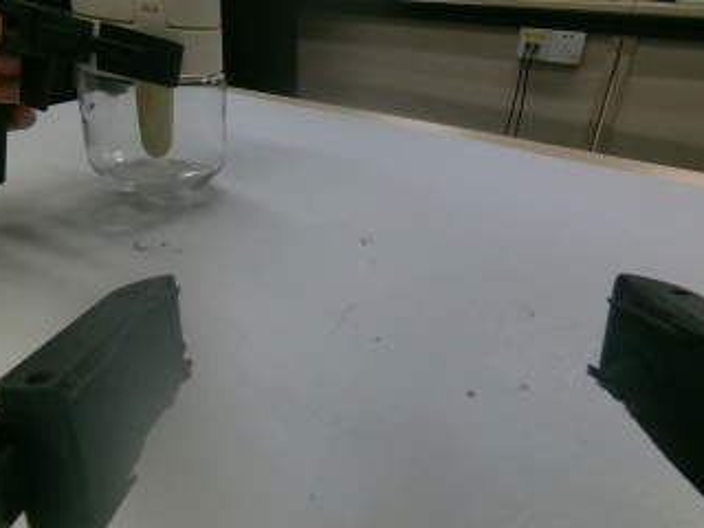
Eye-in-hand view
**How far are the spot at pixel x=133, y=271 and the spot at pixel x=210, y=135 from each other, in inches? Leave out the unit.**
3.9

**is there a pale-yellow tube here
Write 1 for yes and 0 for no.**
1

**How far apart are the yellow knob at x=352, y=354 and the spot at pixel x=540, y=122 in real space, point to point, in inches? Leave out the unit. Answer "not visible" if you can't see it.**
not visible

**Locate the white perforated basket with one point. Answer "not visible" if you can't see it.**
not visible

